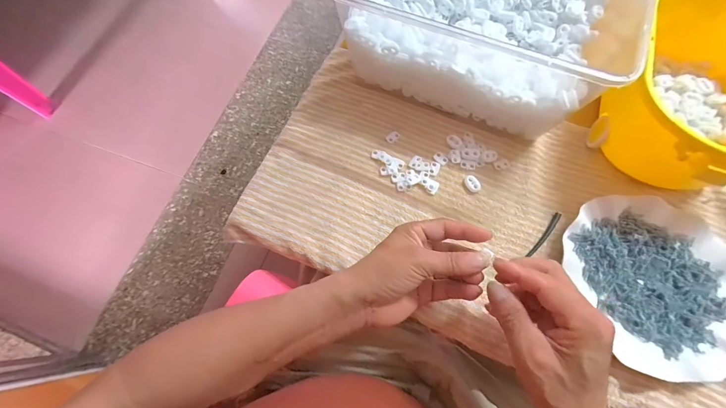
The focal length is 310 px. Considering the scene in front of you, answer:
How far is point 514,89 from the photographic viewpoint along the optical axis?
0.345m

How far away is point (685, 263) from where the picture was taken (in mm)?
334

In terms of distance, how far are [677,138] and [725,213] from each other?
0.516 ft

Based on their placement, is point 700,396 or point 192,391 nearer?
point 192,391

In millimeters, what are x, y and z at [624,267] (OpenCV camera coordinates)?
(284, 69, 337)

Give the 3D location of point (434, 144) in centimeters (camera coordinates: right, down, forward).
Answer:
(9.3, -7.7, 40.5)

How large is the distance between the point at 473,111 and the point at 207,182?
0.828 m

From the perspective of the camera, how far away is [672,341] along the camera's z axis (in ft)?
1.019

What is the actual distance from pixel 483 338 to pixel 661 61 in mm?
457

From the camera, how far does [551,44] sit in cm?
37.8

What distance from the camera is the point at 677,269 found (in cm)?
33.3

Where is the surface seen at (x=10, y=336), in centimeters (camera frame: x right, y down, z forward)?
(-83.1, 31.4, 73.2)

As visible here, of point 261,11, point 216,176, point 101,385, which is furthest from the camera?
point 261,11

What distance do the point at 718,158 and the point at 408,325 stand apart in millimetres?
358

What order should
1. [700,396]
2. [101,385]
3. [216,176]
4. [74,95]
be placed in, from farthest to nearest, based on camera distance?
[74,95]
[216,176]
[700,396]
[101,385]

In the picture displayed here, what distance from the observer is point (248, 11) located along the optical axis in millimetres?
1403

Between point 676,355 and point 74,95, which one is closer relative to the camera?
point 676,355

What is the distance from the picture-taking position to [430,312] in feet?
1.098

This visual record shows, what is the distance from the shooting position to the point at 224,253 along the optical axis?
871 millimetres

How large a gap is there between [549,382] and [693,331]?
21.4 centimetres

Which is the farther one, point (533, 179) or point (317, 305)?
point (533, 179)

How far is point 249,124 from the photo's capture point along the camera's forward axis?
41.25 inches

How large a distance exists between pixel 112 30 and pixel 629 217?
1.821 meters
